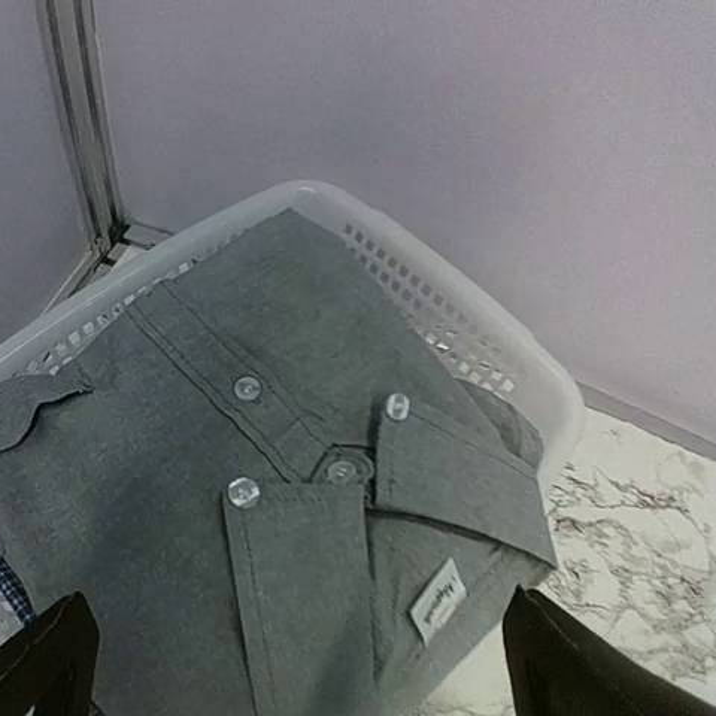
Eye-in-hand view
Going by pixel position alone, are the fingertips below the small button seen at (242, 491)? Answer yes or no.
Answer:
Yes
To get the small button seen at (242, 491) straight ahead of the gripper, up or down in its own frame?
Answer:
Down
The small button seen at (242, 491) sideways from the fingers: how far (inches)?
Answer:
Left 0.8 inches
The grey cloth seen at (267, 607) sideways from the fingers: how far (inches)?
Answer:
Left 0.4 inches
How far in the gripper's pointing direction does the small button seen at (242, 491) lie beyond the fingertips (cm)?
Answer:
8.6 centimetres
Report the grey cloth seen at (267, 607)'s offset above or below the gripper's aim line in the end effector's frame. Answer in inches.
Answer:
Down 2.3 inches
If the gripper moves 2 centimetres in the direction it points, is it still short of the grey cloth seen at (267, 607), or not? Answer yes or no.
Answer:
Yes
